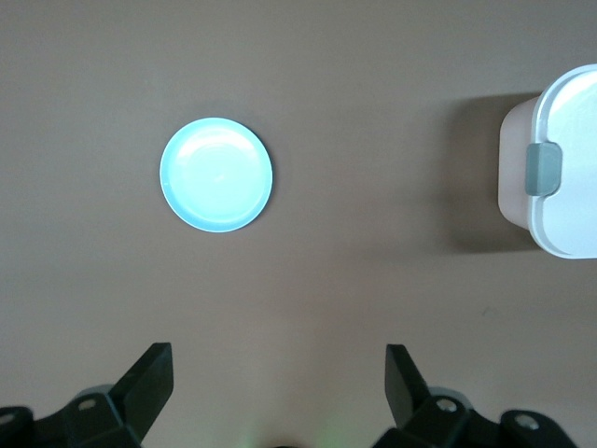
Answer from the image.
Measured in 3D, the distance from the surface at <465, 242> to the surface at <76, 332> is 28.3 in.
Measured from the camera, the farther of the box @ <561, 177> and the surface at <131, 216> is the surface at <131, 216>.
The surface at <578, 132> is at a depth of 16.9 in.
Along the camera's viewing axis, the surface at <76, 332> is 26.2 in out.
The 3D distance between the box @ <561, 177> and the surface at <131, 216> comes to 25.2 in.
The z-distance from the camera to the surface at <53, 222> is 24.6 in.
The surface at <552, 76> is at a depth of 22.0 in.
